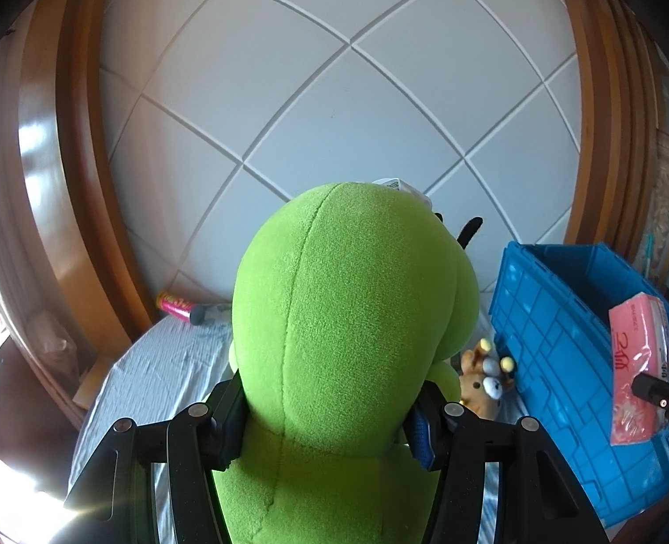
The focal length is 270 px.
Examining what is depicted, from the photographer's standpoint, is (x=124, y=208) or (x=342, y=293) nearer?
(x=342, y=293)

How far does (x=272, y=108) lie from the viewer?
0.58m

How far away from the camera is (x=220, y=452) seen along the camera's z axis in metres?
0.06

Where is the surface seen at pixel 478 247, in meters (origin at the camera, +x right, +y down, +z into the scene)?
(0.456, -0.080, 0.777)

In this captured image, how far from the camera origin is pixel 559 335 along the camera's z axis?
12.73 inches

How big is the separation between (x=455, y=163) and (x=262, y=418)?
2.479 ft

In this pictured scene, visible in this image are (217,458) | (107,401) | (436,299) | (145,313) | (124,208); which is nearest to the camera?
(217,458)

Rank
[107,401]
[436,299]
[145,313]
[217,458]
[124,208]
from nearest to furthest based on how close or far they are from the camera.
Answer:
[217,458]
[436,299]
[107,401]
[124,208]
[145,313]

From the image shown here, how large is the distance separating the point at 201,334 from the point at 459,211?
0.84 m

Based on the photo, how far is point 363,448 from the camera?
77 mm

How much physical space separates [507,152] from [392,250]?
2.622 ft

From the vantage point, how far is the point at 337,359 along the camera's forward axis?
0.08m

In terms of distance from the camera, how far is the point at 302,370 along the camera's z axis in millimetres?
77

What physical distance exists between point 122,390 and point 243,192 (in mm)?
654

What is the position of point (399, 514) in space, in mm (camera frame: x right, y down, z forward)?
(25, 87, 67)

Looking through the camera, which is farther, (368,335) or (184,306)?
(184,306)

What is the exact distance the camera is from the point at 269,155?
25.41 inches

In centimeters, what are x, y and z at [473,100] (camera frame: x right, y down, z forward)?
(37.4, -46.5, 55.4)

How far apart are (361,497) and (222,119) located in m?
0.76

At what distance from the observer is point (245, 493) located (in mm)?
69

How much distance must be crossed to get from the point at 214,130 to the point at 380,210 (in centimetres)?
70.3

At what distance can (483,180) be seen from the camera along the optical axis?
671mm

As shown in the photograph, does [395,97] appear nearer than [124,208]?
Yes
